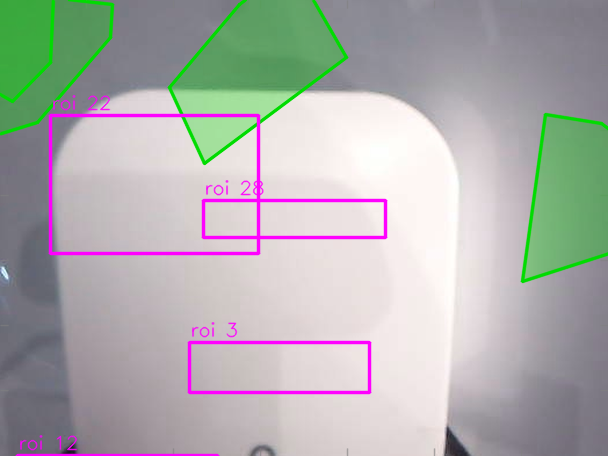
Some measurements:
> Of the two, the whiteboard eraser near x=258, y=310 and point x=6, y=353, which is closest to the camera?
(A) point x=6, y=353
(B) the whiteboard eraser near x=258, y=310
(B)
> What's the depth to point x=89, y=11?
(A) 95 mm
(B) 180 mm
(B)
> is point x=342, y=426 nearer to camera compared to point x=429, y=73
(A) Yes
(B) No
(A)
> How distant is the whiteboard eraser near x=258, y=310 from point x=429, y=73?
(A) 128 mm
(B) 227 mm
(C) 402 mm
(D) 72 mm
(A)
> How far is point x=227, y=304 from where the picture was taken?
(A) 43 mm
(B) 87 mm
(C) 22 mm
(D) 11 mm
(B)
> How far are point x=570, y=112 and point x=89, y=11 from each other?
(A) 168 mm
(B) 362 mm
(A)
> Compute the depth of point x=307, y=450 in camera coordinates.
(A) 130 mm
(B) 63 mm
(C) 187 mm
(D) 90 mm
(D)
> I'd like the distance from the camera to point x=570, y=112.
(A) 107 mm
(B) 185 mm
(B)
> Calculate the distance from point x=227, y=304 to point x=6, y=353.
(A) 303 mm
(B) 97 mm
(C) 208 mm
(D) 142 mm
(D)
